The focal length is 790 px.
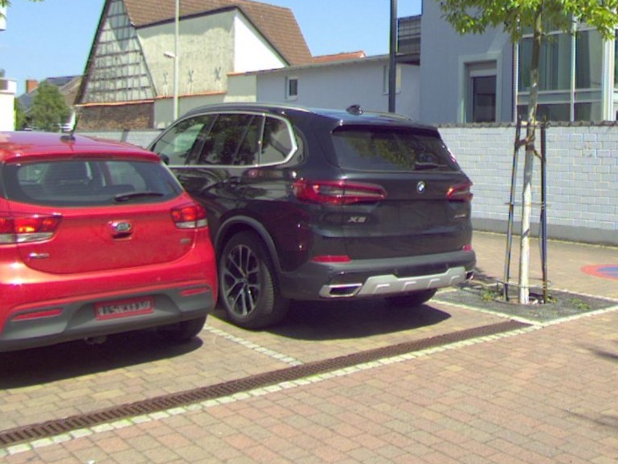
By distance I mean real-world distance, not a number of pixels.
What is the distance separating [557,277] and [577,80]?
6645 millimetres

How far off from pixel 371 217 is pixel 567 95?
10061 millimetres

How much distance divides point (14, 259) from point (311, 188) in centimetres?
211

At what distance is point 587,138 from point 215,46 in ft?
105

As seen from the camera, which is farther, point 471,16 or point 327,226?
point 471,16

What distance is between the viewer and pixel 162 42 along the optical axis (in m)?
46.0

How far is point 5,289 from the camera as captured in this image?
4703 mm

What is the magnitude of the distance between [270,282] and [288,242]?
38 centimetres

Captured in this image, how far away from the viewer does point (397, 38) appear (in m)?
21.8

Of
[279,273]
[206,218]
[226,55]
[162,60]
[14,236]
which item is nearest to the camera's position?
[14,236]

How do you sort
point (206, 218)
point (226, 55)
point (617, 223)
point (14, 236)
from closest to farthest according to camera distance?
point (14, 236), point (206, 218), point (617, 223), point (226, 55)

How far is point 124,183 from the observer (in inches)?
215

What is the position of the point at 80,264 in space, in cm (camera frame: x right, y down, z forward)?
(-136, 18, 496)

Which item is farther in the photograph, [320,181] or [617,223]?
[617,223]

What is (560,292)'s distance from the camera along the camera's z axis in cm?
800

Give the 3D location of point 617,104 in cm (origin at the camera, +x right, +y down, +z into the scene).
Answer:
(567, -223, 1398)

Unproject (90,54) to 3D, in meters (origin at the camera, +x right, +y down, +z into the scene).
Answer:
(-14.01, -11.07, 52.33)

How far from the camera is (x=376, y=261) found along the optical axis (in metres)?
5.91

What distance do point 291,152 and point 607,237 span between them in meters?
7.96

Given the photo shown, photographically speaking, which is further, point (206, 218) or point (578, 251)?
point (578, 251)

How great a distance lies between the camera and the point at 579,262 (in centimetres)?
1009

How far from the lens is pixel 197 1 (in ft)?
174

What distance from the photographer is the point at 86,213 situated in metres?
4.95
